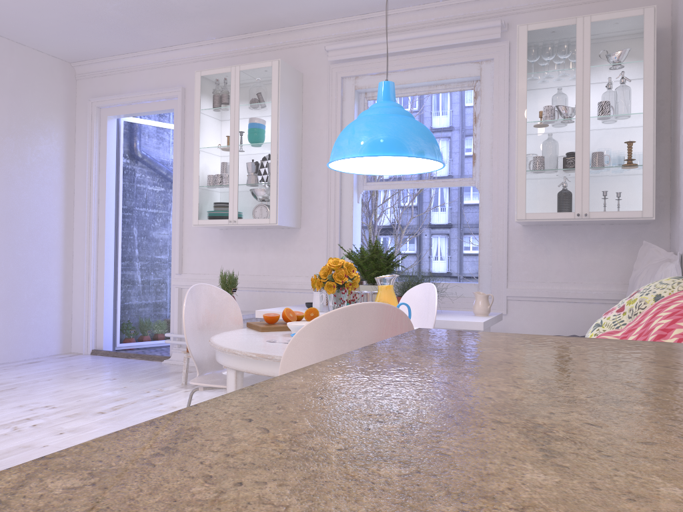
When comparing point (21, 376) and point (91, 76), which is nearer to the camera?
point (21, 376)

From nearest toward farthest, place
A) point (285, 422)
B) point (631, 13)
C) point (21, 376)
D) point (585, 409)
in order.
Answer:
point (285, 422) < point (585, 409) < point (631, 13) < point (21, 376)

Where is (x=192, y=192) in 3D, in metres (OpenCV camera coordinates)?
(-1.37, -0.59, 5.44)

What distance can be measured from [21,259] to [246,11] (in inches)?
121

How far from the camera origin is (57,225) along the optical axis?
5.85 meters

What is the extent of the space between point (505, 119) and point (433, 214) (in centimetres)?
365

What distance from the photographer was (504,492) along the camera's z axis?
0.86 feet

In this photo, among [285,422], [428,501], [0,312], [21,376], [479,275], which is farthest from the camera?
[0,312]

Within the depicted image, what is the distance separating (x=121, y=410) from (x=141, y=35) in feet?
10.8

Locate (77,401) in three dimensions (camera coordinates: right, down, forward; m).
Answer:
(-1.76, 0.97, 3.95)

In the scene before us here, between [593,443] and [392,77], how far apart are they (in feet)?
15.3

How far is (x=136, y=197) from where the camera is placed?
623 cm

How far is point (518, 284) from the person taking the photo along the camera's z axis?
4273 mm

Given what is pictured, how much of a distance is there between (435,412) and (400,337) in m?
0.41

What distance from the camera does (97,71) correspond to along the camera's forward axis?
5.92 meters

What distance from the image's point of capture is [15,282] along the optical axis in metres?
5.43

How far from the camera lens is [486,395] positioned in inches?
18.0

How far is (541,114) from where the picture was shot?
3.86 m

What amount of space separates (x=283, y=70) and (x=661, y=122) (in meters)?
2.77

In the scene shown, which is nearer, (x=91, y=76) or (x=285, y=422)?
(x=285, y=422)

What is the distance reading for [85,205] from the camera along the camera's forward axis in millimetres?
5970

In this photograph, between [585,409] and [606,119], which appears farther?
[606,119]

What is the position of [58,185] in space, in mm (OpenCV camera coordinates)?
(-2800, -696, 5850)
